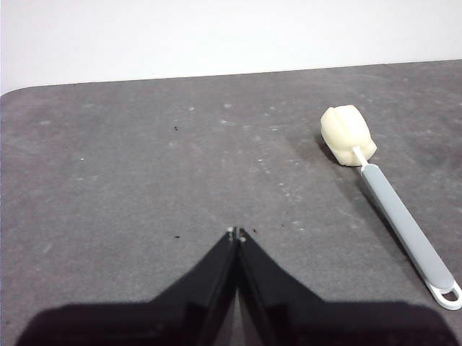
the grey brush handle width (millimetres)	20
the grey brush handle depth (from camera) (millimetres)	249
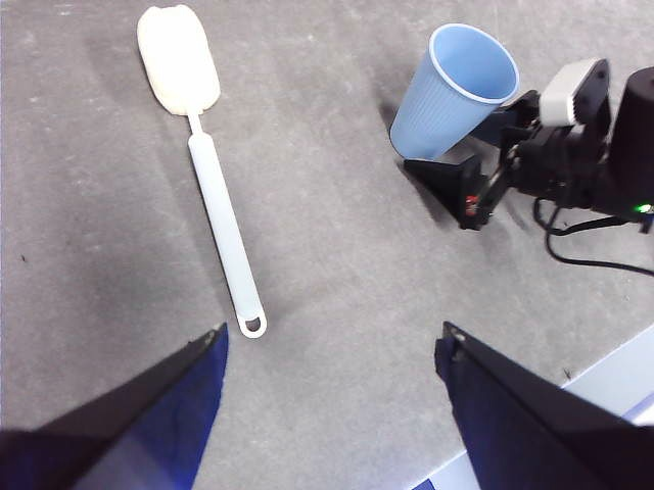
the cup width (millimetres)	70
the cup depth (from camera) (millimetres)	435
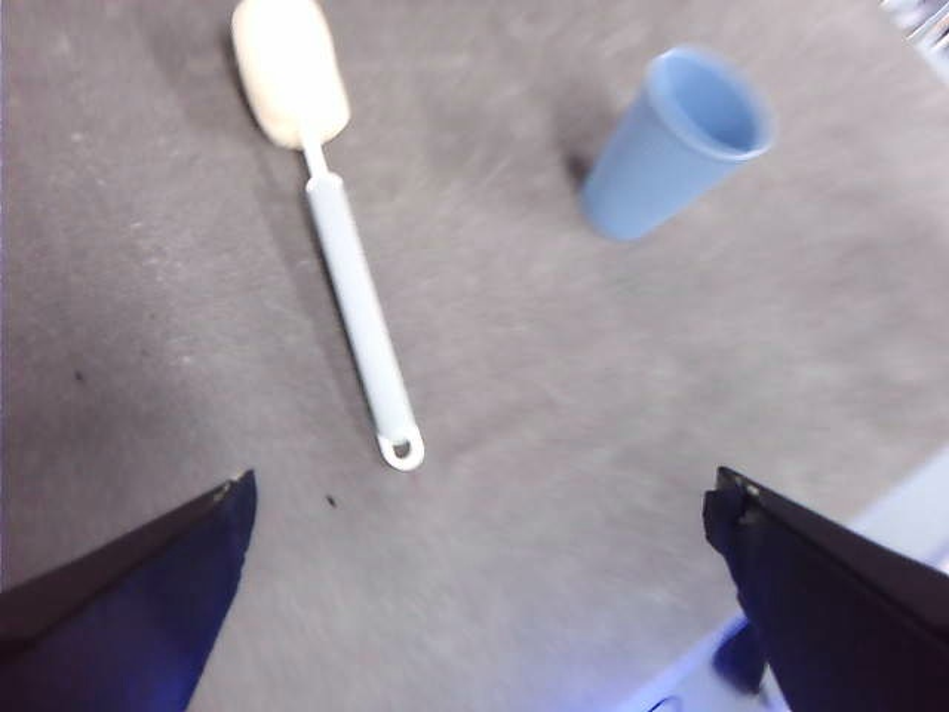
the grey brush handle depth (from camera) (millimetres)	336
